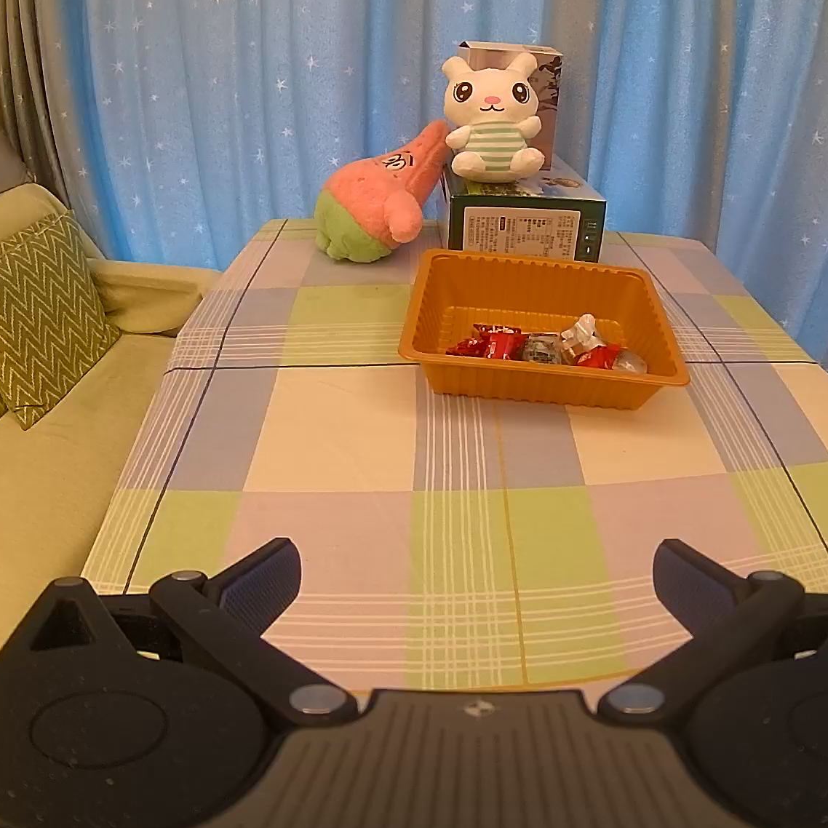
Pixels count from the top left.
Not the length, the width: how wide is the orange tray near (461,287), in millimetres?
270mm
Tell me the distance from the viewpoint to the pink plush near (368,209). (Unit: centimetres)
68.1cm
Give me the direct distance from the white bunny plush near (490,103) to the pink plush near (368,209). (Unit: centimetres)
21.3cm
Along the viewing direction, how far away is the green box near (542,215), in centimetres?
66.0cm
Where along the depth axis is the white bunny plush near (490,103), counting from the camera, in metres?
0.601m
